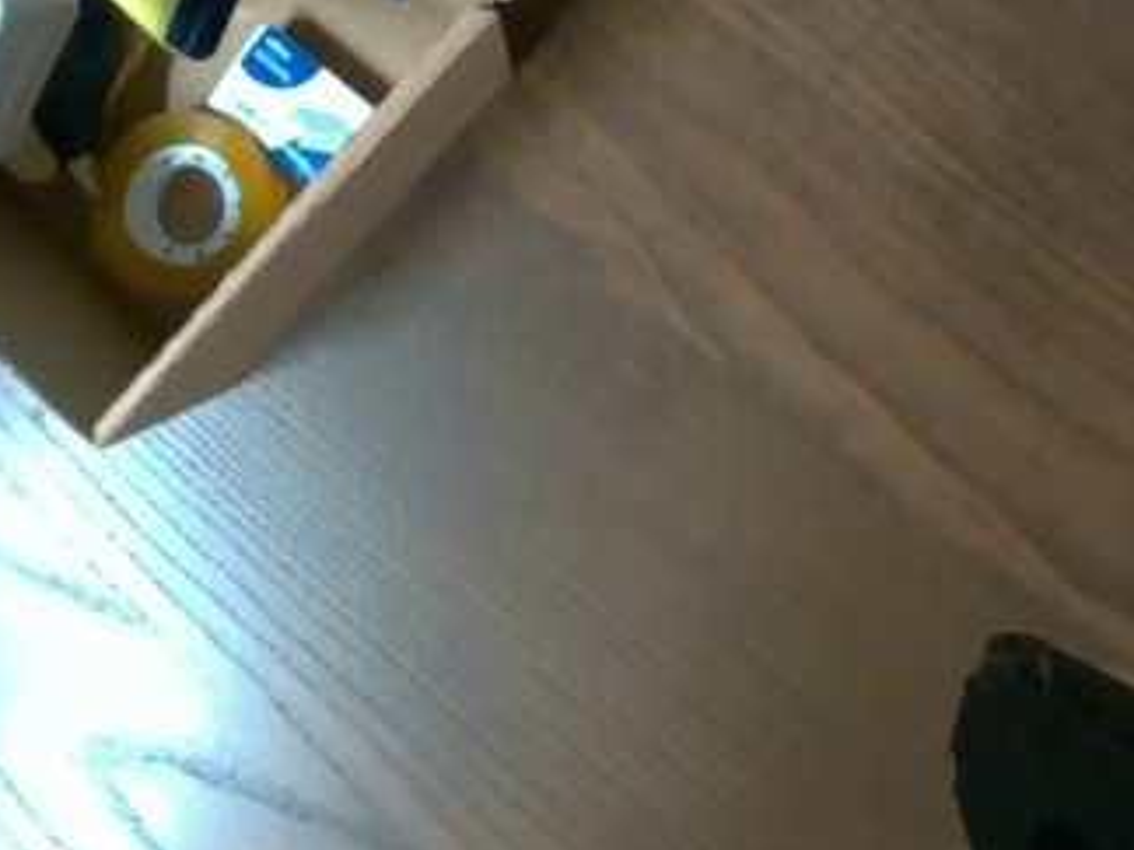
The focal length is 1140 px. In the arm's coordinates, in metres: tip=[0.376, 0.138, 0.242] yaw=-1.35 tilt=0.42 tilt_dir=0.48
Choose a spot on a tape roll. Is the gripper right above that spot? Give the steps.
Tape roll: at (194, 155)
Spot straight below the gripper: (499, 410)
Gap right in the image ≈ -0.089 m
Gap up in the image ≈ 0.075 m
Image right, in the arm's axes = (cos(yaw), sin(yaw)) = (cos(-1.35), sin(-1.35)) = (0.219, -0.976)
Image up, in the arm's axes = (-sin(yaw), cos(yaw)) = (0.976, 0.219)
Move = gap right * image right + gap up * image up = -0.089 * (0.219, -0.976) + 0.075 * (0.976, 0.219) = (0.054, 0.103) m
Target = tip + move = (0.376, 0.138) + (0.054, 0.103) = (0.430, 0.241) m
Distance to move = sqrt(0.054^2 + 0.103^2) = 0.116 m
Lined up (within 0.02 m)? 0.116 >= 0.02, so no
